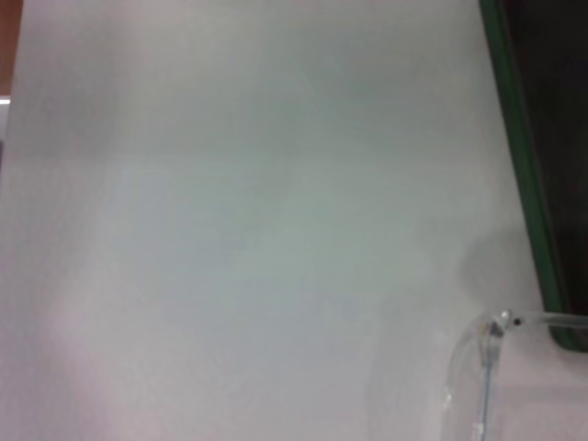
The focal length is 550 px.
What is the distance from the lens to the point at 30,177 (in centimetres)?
23.0

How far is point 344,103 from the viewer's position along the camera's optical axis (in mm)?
238

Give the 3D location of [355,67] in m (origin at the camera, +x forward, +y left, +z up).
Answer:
(0.240, -0.024, 0.067)

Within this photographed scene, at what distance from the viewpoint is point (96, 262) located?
22.5cm

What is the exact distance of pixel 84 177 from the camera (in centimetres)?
23.1

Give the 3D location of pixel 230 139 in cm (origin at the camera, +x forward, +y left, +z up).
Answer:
(23.5, 3.0, 3.5)

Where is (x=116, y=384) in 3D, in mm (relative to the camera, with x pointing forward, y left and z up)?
(217, 71, -63)

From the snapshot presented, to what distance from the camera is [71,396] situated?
8.49 inches

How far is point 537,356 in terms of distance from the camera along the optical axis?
0.731 feet

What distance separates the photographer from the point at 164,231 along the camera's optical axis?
0.228 m

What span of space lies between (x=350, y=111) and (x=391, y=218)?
49 mm

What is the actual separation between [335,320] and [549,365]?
0.086 m

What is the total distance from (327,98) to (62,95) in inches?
4.40

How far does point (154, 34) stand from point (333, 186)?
0.102 meters

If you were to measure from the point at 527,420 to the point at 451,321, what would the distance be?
47mm

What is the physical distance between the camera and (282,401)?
216 millimetres

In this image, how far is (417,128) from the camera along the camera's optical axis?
237 mm

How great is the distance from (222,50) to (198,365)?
132 mm
